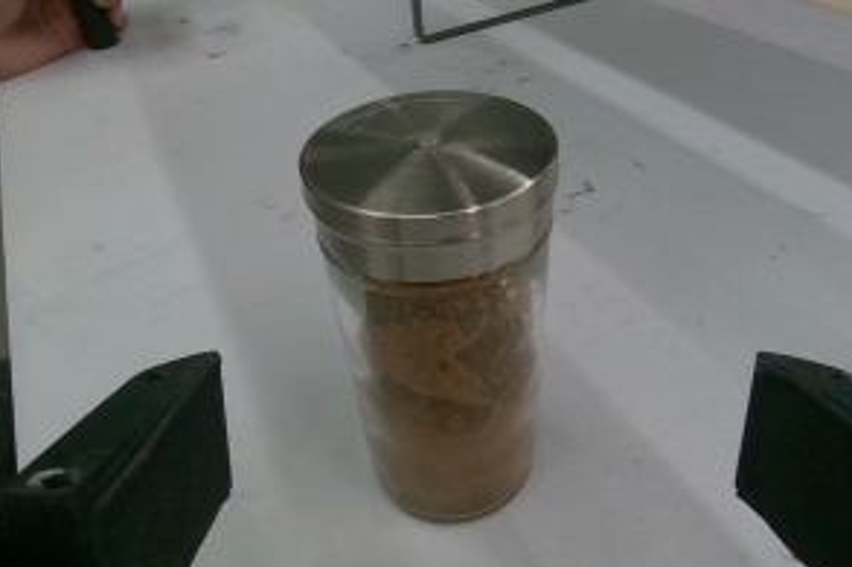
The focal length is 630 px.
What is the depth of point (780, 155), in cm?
29.0
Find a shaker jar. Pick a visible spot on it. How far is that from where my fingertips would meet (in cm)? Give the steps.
Where the fingertips would meet: at (473, 385), depth ≈ 11.2 cm
Shaker jar: at (431, 167), depth ≈ 11.3 cm
Ahead = object depth - fingertip depth = 11.3 - 11.2 = 0.1 cm
Right of the fingertips ≈ -0.7 cm
Down from the fingertips ≈ -3.9 cm
Straight-line distance = √(ahead² + right² + down²) = √(0.1² + (-0.7)² + (-3.9)²) = 4.0 cm
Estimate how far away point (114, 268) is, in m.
0.27
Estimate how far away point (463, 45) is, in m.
0.42
